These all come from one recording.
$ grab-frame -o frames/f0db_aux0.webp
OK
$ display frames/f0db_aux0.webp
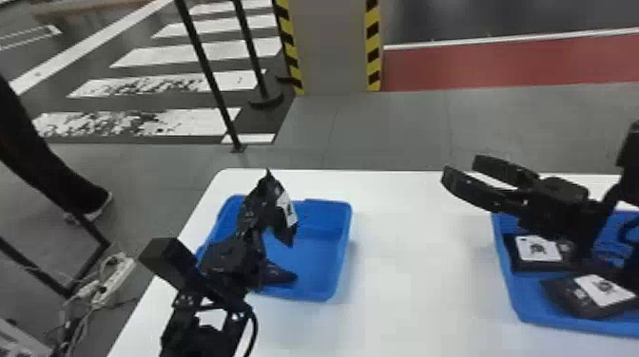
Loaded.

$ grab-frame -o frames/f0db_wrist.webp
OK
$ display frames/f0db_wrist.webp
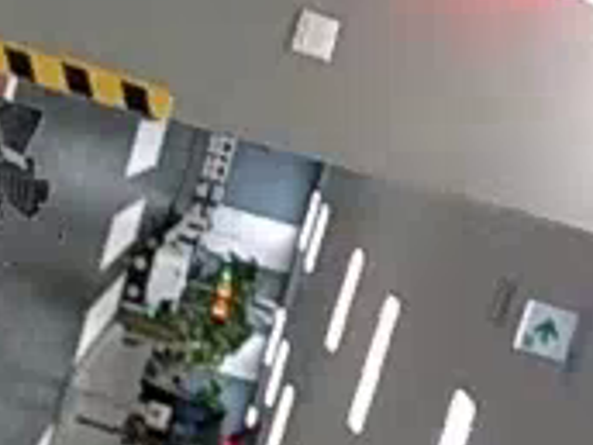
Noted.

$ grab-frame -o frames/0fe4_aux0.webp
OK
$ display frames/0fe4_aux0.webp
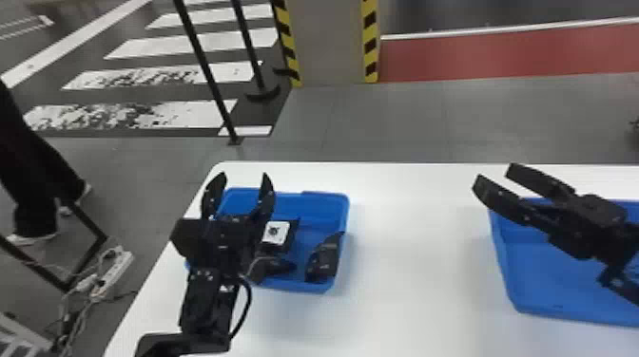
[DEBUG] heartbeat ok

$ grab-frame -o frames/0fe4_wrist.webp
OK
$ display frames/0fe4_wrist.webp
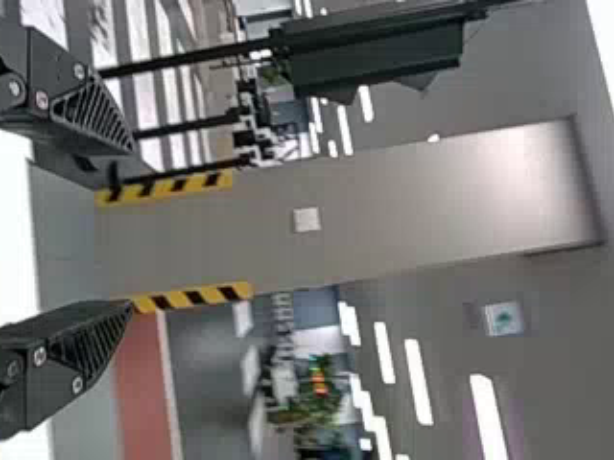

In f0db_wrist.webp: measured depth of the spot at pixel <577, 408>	3.18 m
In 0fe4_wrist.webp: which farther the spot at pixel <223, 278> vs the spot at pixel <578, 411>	The spot at pixel <578, 411>
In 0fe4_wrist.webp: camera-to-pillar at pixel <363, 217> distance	2.25 m
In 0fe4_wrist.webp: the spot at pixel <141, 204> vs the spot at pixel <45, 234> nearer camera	The spot at pixel <45, 234>
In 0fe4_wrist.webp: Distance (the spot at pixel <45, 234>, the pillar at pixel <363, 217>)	1.53 m
